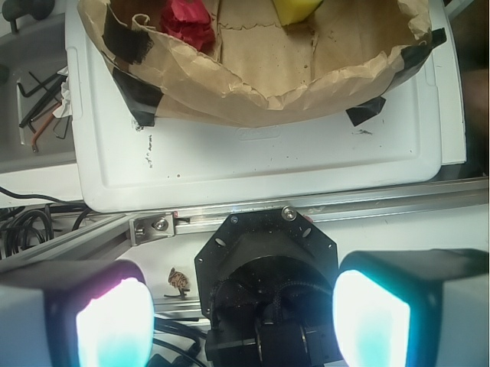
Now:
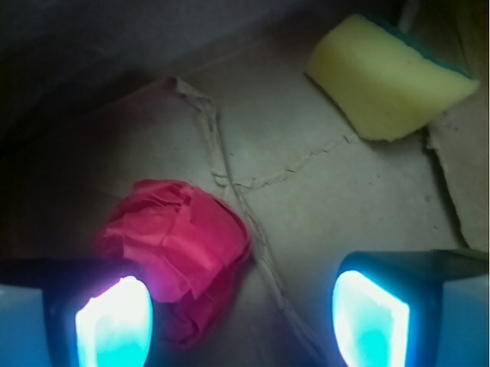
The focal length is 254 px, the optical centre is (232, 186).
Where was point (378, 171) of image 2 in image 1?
[284, 43]
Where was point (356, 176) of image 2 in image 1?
[273, 41]
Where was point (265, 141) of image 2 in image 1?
[239, 11]
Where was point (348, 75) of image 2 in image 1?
out of view
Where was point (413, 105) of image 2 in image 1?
[294, 5]
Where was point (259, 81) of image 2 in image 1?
out of view
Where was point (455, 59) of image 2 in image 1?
[351, 10]
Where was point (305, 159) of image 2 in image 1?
[253, 25]
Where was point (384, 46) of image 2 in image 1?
out of view
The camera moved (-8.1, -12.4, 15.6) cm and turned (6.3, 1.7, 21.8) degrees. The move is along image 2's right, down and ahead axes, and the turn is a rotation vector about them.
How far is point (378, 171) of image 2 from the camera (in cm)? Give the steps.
Match in image 1: (284, 43)
Lens distortion: small
With the camera's turn undone = (284, 43) rotated by (-6.3, -1.7, -21.8) degrees = (225, 71)
Disparity in x = 225 - 378 = -153 px
Pixels from centre = 225 - 232 = -7 px
Depth = (focal length * move right - pixels from centre * move ahead) / disparity = (254 * (-8.1) - (-7) * 15.6) / (-153) = (-2057.4 - (-109.2)) / (-153) = -1948.2 / (-153) = 12.7 cm
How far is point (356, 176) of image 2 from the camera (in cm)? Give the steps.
Match in image 1: (273, 41)
Lens distortion: small
With the camera's turn undone = (273, 41) rotated by (-6.3, -1.7, -21.8) degrees = (215, 72)
Disparity in x = 215 - 356 = -141 px
Pixels from centre = 215 - 232 = -17 px
Depth = (focal length * move right - pixels from centre * move ahead) / disparity = (254 * (-8.1) - (-17) * 15.6) / (-141) = (-2057.4 - (-265.2)) / (-141) = -1792.2 / (-141) = 12.7 cm
